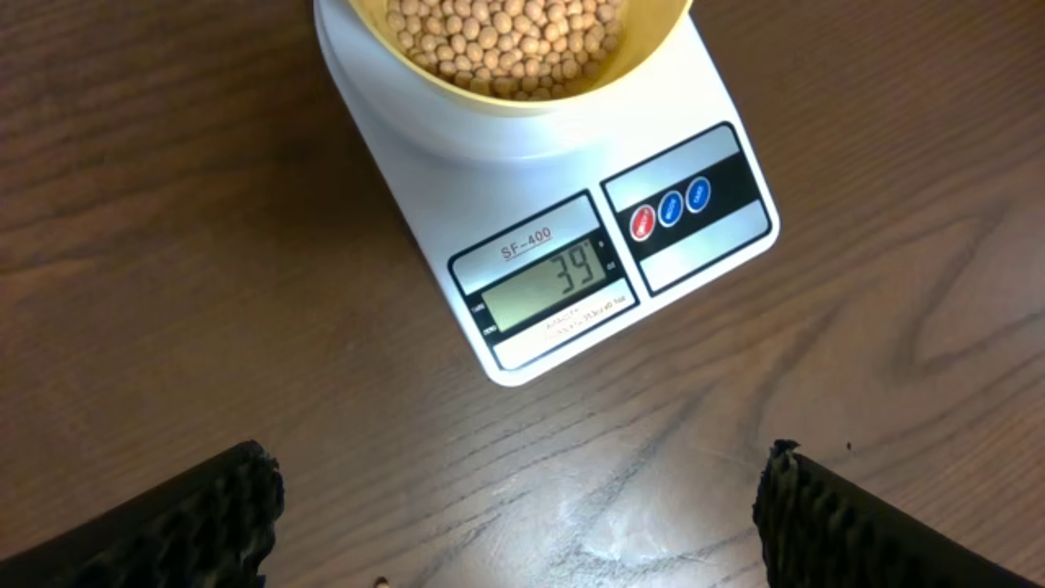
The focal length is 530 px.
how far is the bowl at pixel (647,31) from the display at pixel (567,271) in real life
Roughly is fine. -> about 4 in
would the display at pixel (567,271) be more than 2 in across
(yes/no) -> no
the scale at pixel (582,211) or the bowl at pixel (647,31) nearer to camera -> the bowl
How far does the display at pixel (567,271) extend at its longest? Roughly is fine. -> about 2 in
